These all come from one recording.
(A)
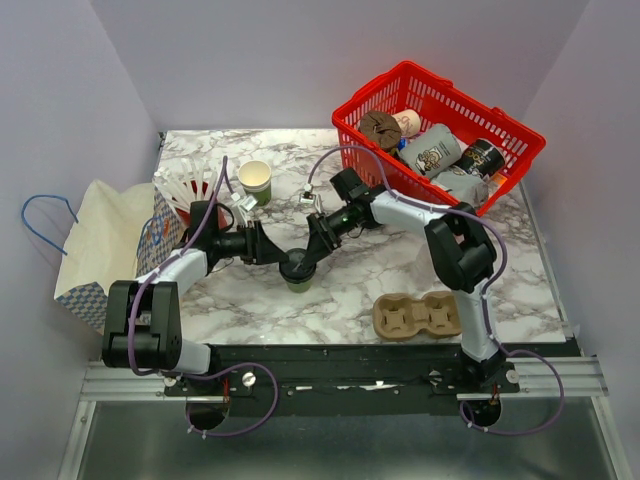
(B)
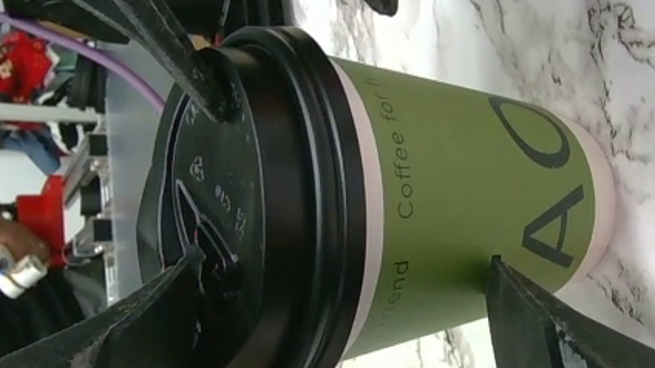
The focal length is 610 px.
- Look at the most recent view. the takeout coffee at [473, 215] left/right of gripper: Right
